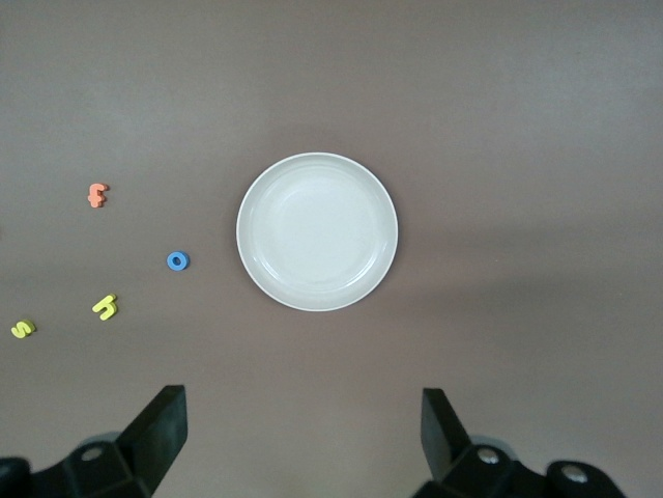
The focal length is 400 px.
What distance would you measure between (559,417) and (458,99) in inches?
18.44

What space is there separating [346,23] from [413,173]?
0.19 m

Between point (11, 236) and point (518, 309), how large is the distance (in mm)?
675

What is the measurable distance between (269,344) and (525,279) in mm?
355

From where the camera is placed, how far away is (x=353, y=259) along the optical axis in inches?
20.42

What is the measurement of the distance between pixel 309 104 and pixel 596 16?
13.82 inches

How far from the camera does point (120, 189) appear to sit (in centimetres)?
50.2

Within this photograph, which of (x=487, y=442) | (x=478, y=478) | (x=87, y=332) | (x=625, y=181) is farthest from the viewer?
(x=487, y=442)

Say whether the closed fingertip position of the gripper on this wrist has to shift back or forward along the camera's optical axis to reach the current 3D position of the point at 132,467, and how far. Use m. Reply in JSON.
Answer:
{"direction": "back", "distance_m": 0.052}

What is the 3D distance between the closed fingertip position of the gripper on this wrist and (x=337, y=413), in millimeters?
444

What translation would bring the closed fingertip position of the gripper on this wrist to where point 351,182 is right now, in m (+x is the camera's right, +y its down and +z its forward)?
(0.032, -0.144, 0.328)

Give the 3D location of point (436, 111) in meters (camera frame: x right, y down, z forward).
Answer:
(0.125, -0.169, 0.486)

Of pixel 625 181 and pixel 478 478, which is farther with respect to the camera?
pixel 625 181

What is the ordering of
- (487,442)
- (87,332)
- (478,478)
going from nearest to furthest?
(478,478) < (87,332) < (487,442)

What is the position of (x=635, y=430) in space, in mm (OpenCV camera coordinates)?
(438, 260, 577)

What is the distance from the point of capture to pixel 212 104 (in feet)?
1.58

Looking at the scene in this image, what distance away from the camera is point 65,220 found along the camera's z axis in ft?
1.68

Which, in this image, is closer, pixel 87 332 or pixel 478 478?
pixel 478 478

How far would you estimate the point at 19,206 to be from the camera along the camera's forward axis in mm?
507

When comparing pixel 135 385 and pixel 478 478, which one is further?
pixel 135 385

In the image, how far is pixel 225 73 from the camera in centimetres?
47.5

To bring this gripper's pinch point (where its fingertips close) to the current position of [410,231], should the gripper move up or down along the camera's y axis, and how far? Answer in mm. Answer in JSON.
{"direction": "up", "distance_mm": 84}

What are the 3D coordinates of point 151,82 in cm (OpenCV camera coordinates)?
(-21.8, -20.1, 47.6)

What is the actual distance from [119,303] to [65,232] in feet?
0.37

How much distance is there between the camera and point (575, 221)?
1.690 feet

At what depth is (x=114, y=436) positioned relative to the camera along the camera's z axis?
0.57 metres

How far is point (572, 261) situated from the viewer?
1.727 feet
